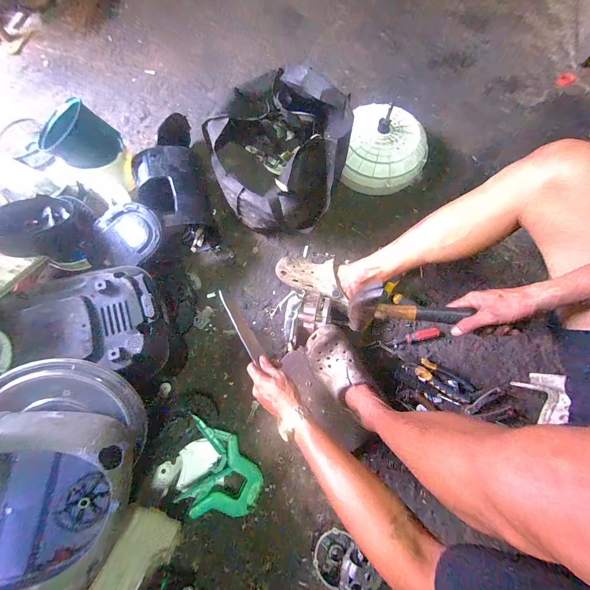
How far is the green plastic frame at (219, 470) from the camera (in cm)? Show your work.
Edges: (195, 415), (195, 519)
True size across the view ~ 22.7 cm
Apparent size = 519 - 415 = 104 px
Focal length ~ 270 px
Depth = focal length * true size / apparent size = 270 * 22.7 / 104 = 58.9 cm
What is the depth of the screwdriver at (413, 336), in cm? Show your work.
Edges: (387, 343), (442, 331)
True size across the view ~ 14.7 cm
Apparent size = sqrt((442 - 387)**2 + (343 - 331)**2) = 56 px
Depth = focal length * true size / apparent size = 270 * 14.7 / 56 = 70.9 cm
